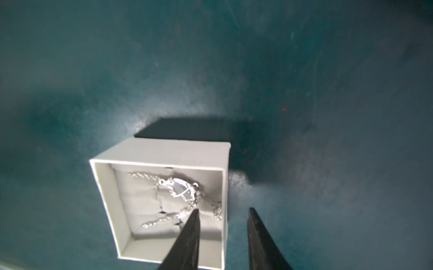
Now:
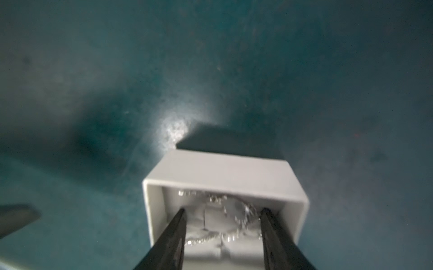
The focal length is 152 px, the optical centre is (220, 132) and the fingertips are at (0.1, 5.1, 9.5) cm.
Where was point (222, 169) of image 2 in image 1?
[167, 150]
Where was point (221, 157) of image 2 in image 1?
[168, 142]
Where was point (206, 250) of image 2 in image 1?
[166, 228]
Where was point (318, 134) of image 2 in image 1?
[252, 113]
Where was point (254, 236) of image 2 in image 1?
[208, 214]
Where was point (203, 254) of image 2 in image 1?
[164, 231]
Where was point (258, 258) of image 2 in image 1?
[214, 233]
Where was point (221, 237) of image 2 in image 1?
[177, 216]
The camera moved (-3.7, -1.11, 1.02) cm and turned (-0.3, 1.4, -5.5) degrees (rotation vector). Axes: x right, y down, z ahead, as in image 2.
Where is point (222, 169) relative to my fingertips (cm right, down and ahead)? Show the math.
In image 1: (167, 150)
Lens distortion: small
With the camera's turn undone = (167, 150) rotated by (0.3, -1.4, 5.5) degrees = (161, 144)
Disparity in x = 161 - 222 = -61 px
Pixels from centre = 161 - 220 = -59 px
Depth = (focal length * move right - pixels from centre * move ahead) / disparity = (152 * (-3.7) - (-59) * 1.02) / (-61) = (-562.4 - (-60.18)) / (-61) = -502.22 / (-61) = 8.2 cm
Right of the camera = (x - centre x) * depth / focal length = (222 - 220) * 8.2 / 152 = 0.1 cm
Down from the camera = (y - centre y) * depth / focal length = (169 - 132) * 8.2 / 152 = 2.0 cm
Offset = (right, down, depth) - fingertips = (0.1, 2.0, 8.2) - (0.1, 5.1, 9.5) = (0.0, -3.1, -1.3) cm
Is that point where the fingertips would close? no
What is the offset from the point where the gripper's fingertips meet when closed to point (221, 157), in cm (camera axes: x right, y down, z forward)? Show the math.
In image 1: (168, 142)
Lens distortion: small
With the camera's turn undone = (168, 142) rotated by (0.3, -1.4, 5.5) degrees = (163, 136)
Disparity in x = 163 - 221 = -58 px
Pixels from centre = 163 - 220 = -57 px
Depth = (focal length * move right - pixels from centre * move ahead) / disparity = (152 * (-3.7) - (-57) * 1.02) / (-58) = (-562.4 - (-58.14)) / (-58) = -504.26 / (-58) = 8.7 cm
Right of the camera = (x - centre x) * depth / focal length = (221 - 220) * 8.7 / 152 = 0.1 cm
Down from the camera = (y - centre y) * depth / focal length = (157 - 132) * 8.7 / 152 = 1.4 cm
Offset = (right, down, depth) - fingertips = (0.1, 1.4, 8.7) - (0.1, 5.1, 9.5) = (0.0, -3.7, -0.8) cm
Is that point where the fingertips would close? no
